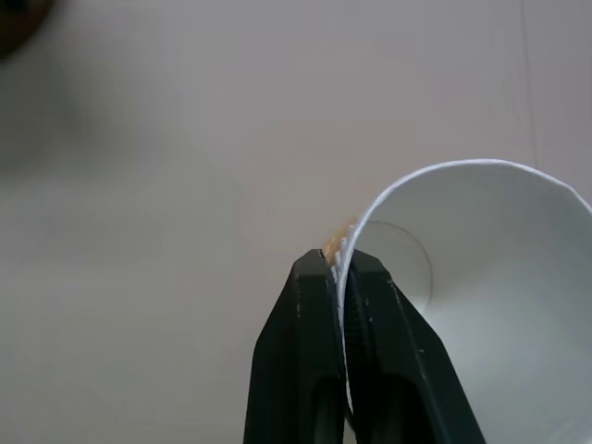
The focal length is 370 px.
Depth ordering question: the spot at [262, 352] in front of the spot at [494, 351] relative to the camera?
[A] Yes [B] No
A

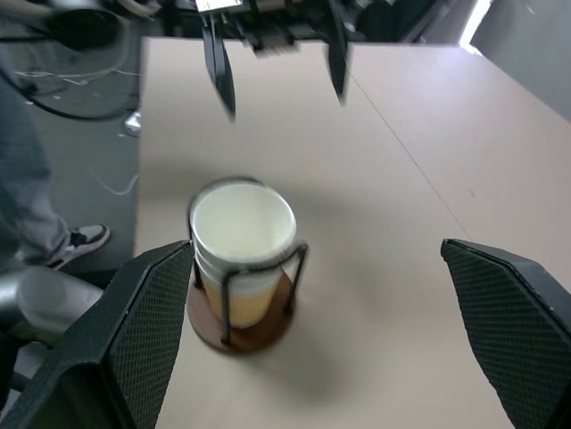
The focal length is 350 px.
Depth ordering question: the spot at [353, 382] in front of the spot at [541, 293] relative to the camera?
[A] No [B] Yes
A

